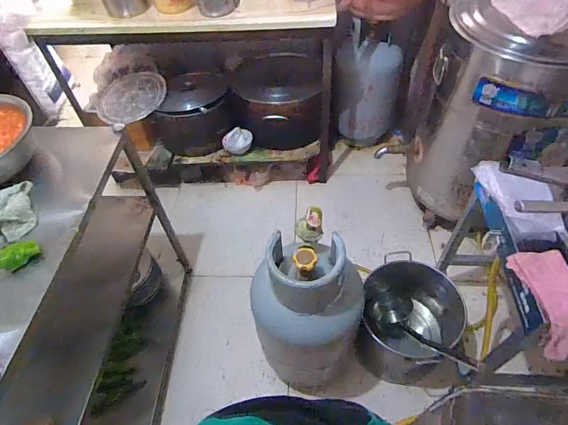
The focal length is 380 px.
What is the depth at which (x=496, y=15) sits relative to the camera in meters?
1.092

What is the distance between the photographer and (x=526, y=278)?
30.21 inches

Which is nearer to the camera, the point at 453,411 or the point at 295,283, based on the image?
the point at 453,411

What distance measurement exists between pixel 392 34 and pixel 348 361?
1297 millimetres

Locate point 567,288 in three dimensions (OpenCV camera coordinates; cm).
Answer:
(55.2, 14.7, 73.4)

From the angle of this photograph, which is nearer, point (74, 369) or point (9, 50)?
point (74, 369)

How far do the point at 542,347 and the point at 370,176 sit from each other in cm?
116.3

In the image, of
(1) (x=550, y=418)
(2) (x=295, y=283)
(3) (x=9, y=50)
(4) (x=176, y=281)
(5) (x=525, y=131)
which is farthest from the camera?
(3) (x=9, y=50)

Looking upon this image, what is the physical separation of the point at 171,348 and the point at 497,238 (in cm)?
110.9

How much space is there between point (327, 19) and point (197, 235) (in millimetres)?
985

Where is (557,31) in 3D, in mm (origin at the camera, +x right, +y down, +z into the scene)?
(723, -480, 1000)

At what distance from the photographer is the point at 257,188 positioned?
1.770 m

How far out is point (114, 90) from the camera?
1613mm

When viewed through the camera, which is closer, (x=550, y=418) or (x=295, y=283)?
(x=550, y=418)

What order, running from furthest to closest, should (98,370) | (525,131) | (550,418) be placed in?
1. (525,131)
2. (98,370)
3. (550,418)

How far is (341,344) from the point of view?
1046 millimetres

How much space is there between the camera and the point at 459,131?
4.291ft

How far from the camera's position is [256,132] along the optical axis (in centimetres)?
161.0

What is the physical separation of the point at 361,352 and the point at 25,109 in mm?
1191

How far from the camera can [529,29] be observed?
3.309ft

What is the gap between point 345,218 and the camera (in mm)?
1646

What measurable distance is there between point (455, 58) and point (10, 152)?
125.6 centimetres

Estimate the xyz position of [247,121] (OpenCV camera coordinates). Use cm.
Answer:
(-15.8, -39.8, 165.6)
